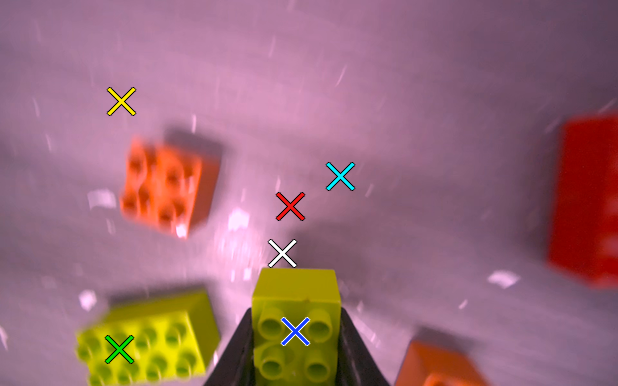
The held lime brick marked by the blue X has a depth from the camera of 8 cm.
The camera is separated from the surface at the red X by 11 cm.
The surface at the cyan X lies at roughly 11 cm from the camera.
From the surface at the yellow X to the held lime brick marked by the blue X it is 13 cm.
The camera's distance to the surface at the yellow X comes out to 11 cm.
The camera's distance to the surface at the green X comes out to 11 cm.
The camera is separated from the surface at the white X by 11 cm.
